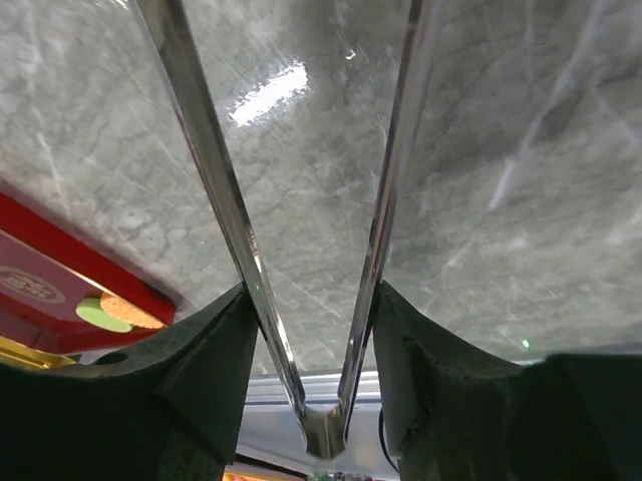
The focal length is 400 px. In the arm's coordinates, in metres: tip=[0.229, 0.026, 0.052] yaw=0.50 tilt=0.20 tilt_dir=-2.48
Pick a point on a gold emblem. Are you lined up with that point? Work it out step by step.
Gold emblem: at (16, 280)
Spot straight below the gripper: (336, 206)
Offset right in the image ≈ -0.252 m
Offset up in the image ≈ -0.130 m
Image right, in the arm's axes = (cos(yaw), sin(yaw)) = (cos(0.50), sin(0.50)) = (0.878, 0.479)
Image up, in the arm's axes = (-sin(yaw), cos(yaw)) = (-0.479, 0.878)
Move = offset right × image right + offset up × image up = -0.252 × (0.878, 0.479) + (-0.130) × (-0.479, 0.878) = (-0.159, -0.235) m
Target = tip + move = (0.229, 0.026) + (-0.159, -0.235) = (0.070, -0.209) m
Length of the move = √((-0.159)² + (-0.235)²) = 0.284 m
Lined up (within 0.02 m)? 0.284 ≥ 0.02, so no
